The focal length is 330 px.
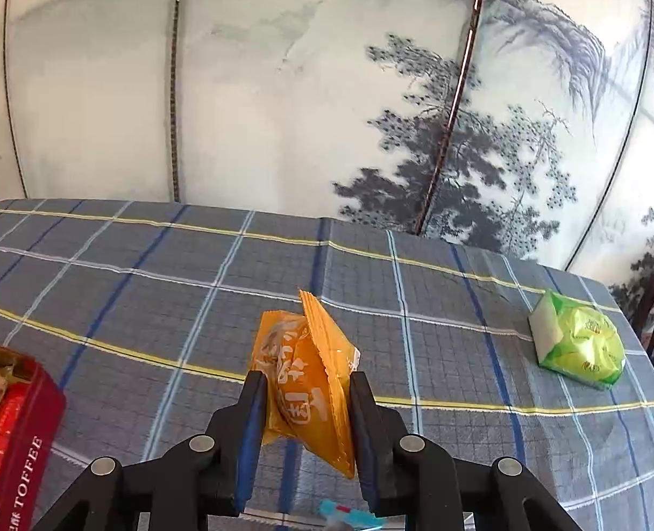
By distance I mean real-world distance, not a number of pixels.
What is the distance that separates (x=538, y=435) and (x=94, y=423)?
0.400m

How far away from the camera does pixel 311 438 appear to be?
9.8 cm

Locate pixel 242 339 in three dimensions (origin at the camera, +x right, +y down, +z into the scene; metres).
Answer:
(-0.077, 0.068, 0.293)

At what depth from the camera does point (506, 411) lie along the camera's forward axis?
0.873ft

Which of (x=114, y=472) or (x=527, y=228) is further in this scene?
(x=527, y=228)

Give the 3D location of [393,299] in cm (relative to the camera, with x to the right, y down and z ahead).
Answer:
(7.7, 3.8, 37.4)

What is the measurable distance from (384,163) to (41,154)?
793 mm

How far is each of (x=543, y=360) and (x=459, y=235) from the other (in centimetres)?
38.9

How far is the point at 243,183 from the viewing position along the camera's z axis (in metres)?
0.618

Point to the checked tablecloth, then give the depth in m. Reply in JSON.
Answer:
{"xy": [174, 318], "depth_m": 0.297}

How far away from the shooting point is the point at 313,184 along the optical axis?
0.612 metres

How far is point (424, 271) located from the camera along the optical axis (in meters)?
0.432

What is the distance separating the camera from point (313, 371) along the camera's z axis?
0.109 meters

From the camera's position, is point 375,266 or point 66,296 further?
point 375,266

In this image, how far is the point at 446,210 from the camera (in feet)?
2.064

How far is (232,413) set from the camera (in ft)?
0.279

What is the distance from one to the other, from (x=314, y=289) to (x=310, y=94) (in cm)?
35.1

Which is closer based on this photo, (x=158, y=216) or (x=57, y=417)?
(x=57, y=417)
